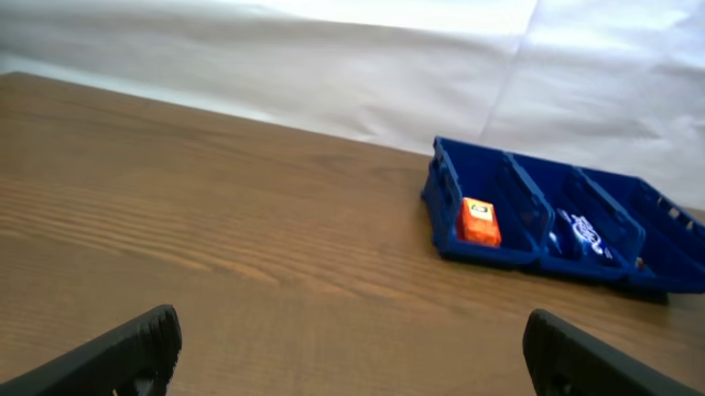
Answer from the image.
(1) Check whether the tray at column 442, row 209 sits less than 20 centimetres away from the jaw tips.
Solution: Nope.
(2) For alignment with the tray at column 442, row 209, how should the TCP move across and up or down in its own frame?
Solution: Right: 9.0 centimetres, down: 11.5 centimetres.
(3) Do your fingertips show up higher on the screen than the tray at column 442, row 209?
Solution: Nope.
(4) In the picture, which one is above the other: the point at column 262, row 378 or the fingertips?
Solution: The fingertips.
